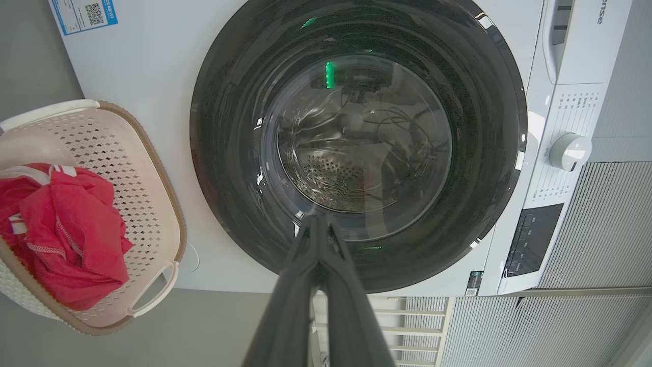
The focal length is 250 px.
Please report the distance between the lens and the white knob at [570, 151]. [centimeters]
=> 31.5
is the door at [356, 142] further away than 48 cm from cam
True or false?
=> False
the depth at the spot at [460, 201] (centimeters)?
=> 34.4
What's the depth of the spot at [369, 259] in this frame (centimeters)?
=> 40.1
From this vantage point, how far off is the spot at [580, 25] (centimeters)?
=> 26.5
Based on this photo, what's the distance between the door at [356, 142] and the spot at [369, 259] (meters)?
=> 0.188
